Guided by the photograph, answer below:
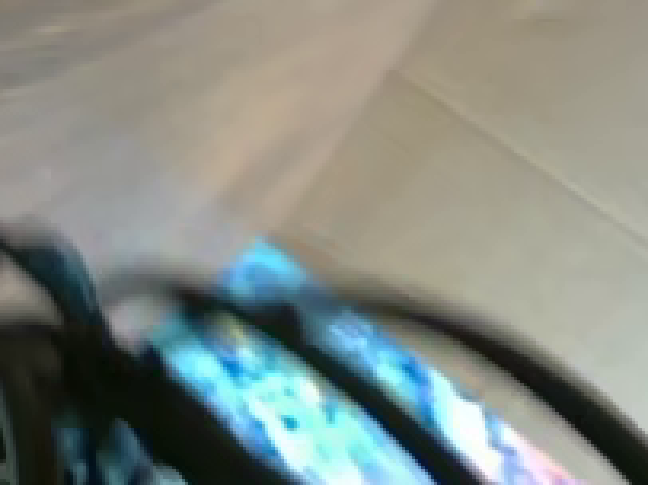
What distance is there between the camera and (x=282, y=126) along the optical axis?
2.268ft

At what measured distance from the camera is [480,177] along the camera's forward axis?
949mm

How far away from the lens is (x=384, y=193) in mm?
981

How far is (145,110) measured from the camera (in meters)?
0.415

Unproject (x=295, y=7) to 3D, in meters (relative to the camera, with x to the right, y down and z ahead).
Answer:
(-0.015, -0.115, 0.519)

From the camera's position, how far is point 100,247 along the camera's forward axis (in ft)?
1.626

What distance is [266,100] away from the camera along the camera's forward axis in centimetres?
60.1

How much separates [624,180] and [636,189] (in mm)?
12

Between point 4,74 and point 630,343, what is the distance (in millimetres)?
766

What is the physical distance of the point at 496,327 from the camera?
99.3 centimetres

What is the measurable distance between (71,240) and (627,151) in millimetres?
572

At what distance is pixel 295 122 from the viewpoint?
0.727 m

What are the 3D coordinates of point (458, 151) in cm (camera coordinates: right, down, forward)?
(10.9, -7.9, 94.7)

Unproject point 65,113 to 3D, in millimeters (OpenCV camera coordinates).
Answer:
(-87, -44, 343)

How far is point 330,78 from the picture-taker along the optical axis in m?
0.723
